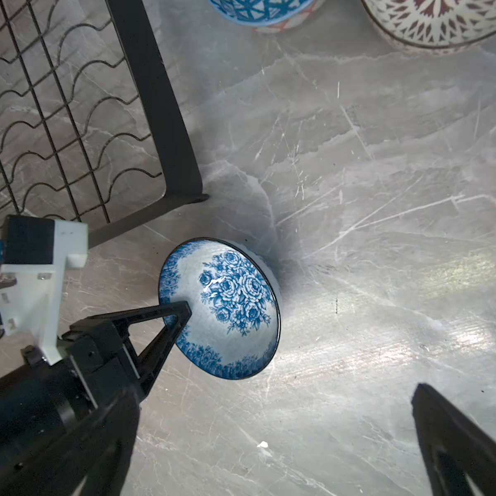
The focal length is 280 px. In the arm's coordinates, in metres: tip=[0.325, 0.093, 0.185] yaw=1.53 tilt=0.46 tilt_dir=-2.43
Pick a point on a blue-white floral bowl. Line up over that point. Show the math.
Blue-white floral bowl: at (214, 274)
Going straight down, the gripper lands at: (331, 273)
Error right in the picture ≈ -0.106 m
Error up in the picture ≈ -0.002 m
Picture right, in the arm's axes = (cos(yaw), sin(yaw)) = (cos(1.53), sin(1.53)) = (0.041, 0.999)
Picture up, in the arm's axes = (-sin(yaw), cos(yaw)) = (-0.999, 0.041)
Move = error right · picture right + error up · picture up = -0.106 · (0.041, 0.999) + (-0.002) · (-0.999, 0.041) = (-0.002, -0.106) m
Goal = tip + move = (0.325, 0.093) + (-0.002, -0.106) = (0.323, -0.013) m
Length of the move = √((-0.002)² + (-0.106)²) = 0.106 m
Lined up before moving (within 0.02 m)? 0.106 ≥ 0.02, so no
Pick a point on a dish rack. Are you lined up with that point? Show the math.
Dish rack: at (34, 118)
Going straight down, the gripper lands at: (331, 273)
Error right in the picture ≈ -0.355 m
Error up in the picture ≈ 0.154 m
Picture right, in the arm's axes = (cos(yaw), sin(yaw)) = (cos(1.53), sin(1.53)) = (0.041, 0.999)
Picture up, in the arm's axes = (-sin(yaw), cos(yaw)) = (-0.999, 0.041)
Move = error right · picture right + error up · picture up = -0.355 · (0.041, 0.999) + 0.154 · (-0.999, 0.041) = (-0.168, -0.348) m
Goal = tip + move = (0.325, 0.093) + (-0.168, -0.348) = (0.157, -0.255) m
Length of the move = √((-0.168)² + (-0.348)²) = 0.386 m
Lined up (within 0.02 m)? 0.386 ≥ 0.02, so no
